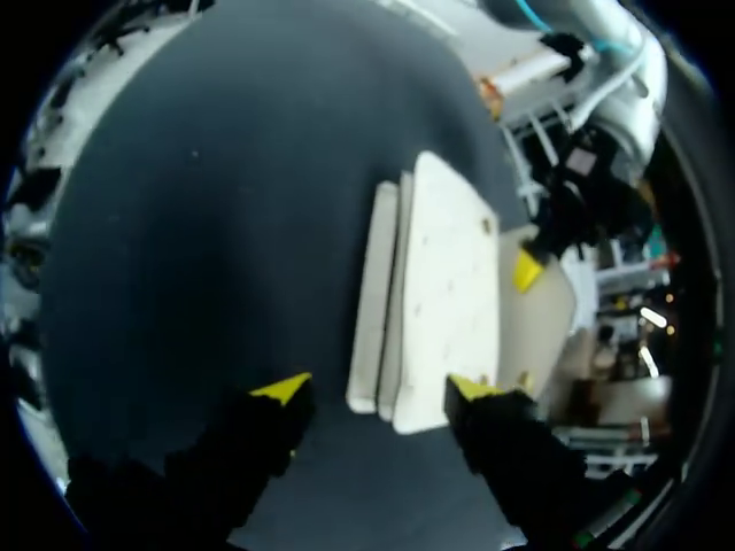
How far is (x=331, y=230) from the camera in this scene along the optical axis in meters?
0.18

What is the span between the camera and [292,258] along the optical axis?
162 mm

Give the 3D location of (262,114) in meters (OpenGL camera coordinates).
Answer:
(-0.101, 0.149, -0.156)

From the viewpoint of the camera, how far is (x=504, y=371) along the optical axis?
0.22 meters

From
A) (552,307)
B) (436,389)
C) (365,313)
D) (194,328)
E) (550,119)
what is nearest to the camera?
(194,328)

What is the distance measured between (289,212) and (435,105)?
1.111 ft

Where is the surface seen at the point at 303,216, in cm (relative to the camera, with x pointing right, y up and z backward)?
(-5.6, 5.2, -17.0)

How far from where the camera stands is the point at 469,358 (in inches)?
6.74

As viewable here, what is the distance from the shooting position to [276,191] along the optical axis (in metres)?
0.16

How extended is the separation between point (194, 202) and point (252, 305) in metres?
0.08

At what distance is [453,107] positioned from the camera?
0.36 metres

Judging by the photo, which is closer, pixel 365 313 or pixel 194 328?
pixel 194 328

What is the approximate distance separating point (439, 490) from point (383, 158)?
1.242ft

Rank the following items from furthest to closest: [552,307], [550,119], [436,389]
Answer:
[550,119]
[552,307]
[436,389]

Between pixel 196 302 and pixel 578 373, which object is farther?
pixel 578 373

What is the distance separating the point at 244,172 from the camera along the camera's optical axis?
0.15 m

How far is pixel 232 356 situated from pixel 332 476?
12.2 centimetres

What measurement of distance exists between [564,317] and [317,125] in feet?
0.94

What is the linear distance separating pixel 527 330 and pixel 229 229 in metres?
0.27

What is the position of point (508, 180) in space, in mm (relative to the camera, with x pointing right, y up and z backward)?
(273, 223, -433)

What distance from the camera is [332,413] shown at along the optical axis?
160mm

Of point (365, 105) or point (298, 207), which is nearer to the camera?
point (298, 207)

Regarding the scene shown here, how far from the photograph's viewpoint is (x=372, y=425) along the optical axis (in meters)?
0.18
